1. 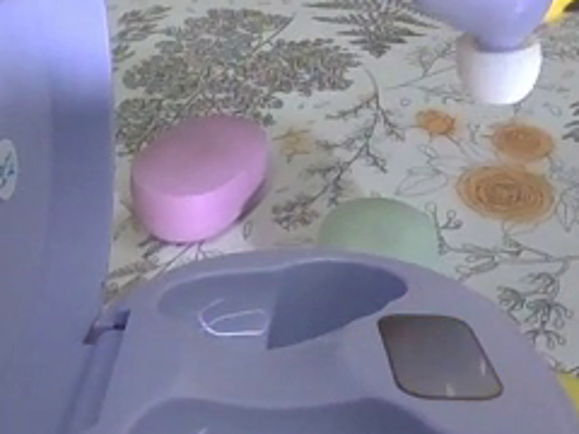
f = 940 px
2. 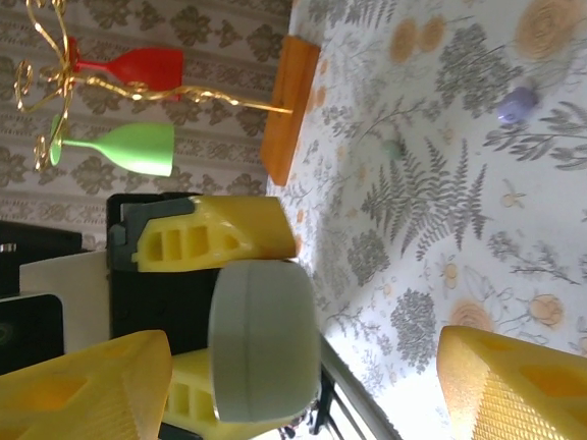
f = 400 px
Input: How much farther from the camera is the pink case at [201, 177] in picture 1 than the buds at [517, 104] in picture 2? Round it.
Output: 0.11 m
